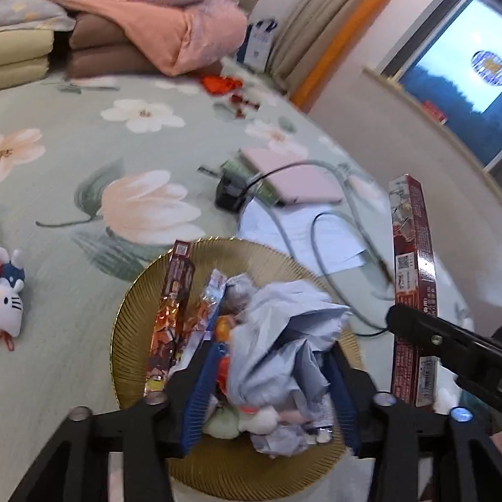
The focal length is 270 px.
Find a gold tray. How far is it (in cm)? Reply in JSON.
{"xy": [127, 336], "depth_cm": 19.0}
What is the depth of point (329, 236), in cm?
52.0
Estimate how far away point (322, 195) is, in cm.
57.0
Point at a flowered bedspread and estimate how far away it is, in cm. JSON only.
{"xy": [53, 170], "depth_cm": 29.4}
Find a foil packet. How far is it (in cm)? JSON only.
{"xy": [173, 323], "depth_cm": 21.0}
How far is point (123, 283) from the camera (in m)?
0.27
